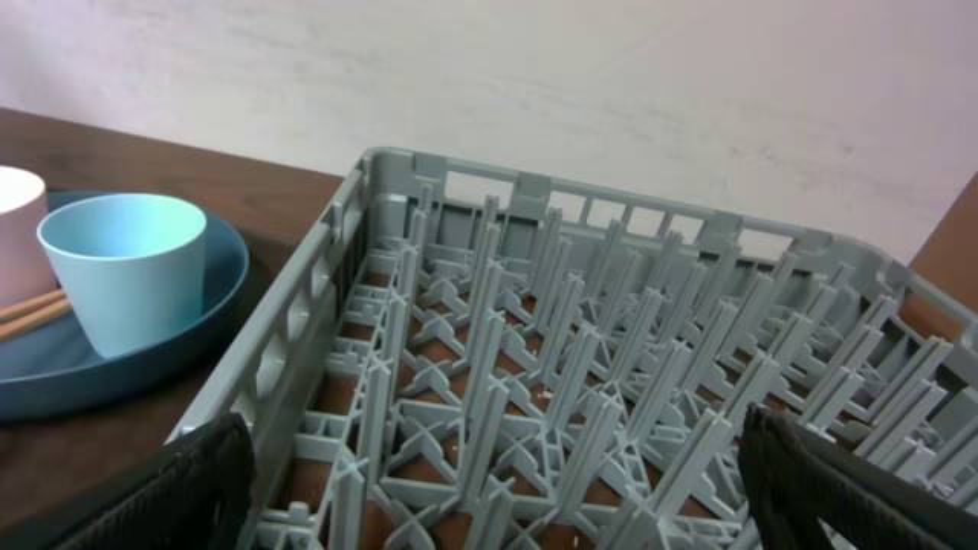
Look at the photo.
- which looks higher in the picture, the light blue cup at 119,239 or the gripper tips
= the light blue cup at 119,239
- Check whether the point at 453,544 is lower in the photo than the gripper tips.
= yes
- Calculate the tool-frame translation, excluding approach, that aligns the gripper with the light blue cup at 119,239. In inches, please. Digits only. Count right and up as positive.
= -8.6, -1.2
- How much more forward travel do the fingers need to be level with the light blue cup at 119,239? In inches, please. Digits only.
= 7.9
